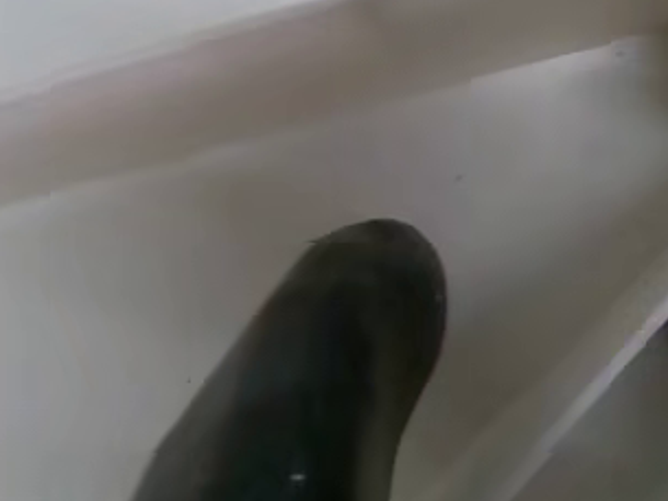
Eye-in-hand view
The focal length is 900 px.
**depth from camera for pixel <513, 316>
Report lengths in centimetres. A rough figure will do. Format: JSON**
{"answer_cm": 11}

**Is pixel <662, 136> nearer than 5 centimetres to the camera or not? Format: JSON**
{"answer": false}

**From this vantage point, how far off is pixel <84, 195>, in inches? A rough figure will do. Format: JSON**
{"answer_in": 5}

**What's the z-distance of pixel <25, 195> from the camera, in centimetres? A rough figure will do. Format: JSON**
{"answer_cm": 13}

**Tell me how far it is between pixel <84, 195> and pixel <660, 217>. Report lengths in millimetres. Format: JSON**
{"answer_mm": 77}

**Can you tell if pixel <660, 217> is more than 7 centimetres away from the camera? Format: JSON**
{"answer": true}

